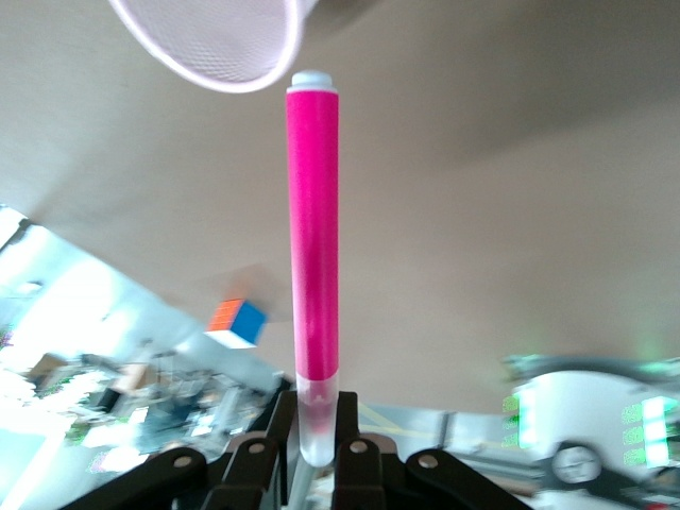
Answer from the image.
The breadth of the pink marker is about 0.013 m.
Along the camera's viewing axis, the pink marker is 0.096 m out.
